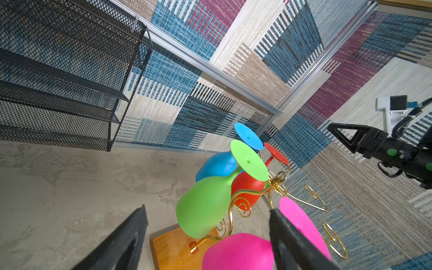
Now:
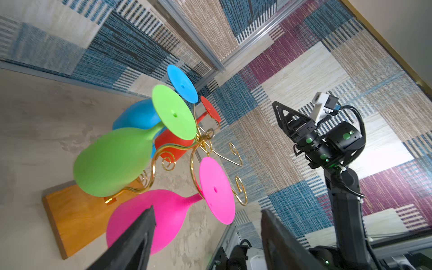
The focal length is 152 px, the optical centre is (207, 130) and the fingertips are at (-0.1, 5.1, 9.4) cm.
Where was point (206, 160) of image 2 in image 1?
[285, 200]
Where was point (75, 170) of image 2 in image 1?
[177, 215]
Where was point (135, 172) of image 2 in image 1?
[220, 214]
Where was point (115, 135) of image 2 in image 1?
[202, 183]
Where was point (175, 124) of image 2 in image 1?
[250, 169]
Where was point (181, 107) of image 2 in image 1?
[252, 154]
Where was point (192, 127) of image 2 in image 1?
[264, 170]
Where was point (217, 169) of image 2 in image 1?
[298, 210]
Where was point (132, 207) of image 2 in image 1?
[220, 251]
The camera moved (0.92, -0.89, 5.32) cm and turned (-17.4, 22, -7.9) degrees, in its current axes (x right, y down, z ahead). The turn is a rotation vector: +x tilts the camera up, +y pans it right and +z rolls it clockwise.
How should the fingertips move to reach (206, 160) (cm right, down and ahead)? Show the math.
Match in image 1: (285, 200)
Lens distortion: small, but non-square pixels can throw off triangulation
Depth: about 19.7 cm
Right of the camera: about -0.1 cm
Down from the camera: about 3.7 cm
Offset = (right, down, depth) - fingertips = (-0.1, 3.7, 19.7) - (-0.1, 5.1, 9.4) = (0.0, -1.4, 10.3) cm
Is that point where the fingertips would close? no
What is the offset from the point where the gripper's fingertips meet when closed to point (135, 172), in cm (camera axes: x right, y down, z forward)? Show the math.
Match in image 1: (220, 214)
Lens distortion: small
Corrected for the turn = (220, 214) rotated by (17.4, -22, 7.9) degrees = (154, 160)
Disparity in x = 154 - 135 = 19 px
Pixels from centre = 154 - 207 = -53 px
Depth = (focal length * move right - pixels from centre * move ahead) / disparity = (152 * 0.92 - (-53) * 5.32) / 19 = (139.84 - (-281.96)) / 19 = 421.8 / 19 = 22.2 cm
Right of the camera: about -10.6 cm
Down from the camera: about 5.7 cm
Offset = (right, down, depth) - fingertips = (-10.6, 5.7, 22.2) - (-0.1, 5.1, 9.4) = (-10.5, 0.6, 12.8) cm
Is that point where the fingertips would close? no
